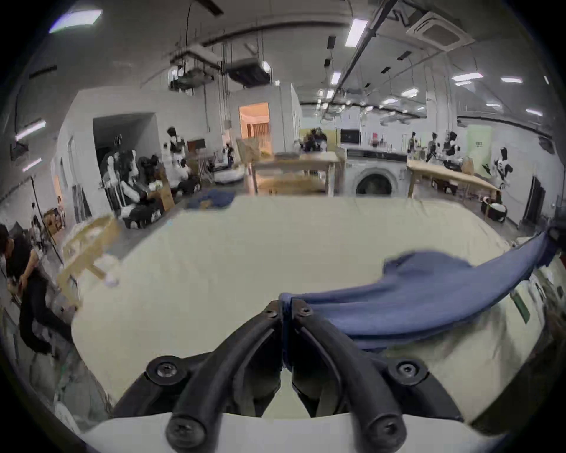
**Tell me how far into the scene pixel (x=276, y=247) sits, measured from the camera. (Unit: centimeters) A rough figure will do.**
54 centimetres.

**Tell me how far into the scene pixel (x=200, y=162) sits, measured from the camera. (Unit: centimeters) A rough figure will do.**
385 centimetres.

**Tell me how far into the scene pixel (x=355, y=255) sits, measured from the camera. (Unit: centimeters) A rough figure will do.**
48 centimetres.

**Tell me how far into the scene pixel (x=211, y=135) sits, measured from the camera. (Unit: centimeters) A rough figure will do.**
496 centimetres.

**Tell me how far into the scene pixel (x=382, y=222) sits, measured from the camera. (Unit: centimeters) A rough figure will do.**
65 centimetres.

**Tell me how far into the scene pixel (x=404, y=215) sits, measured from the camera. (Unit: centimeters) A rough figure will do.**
70 centimetres.

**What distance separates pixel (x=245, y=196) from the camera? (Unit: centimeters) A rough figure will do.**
103 centimetres.

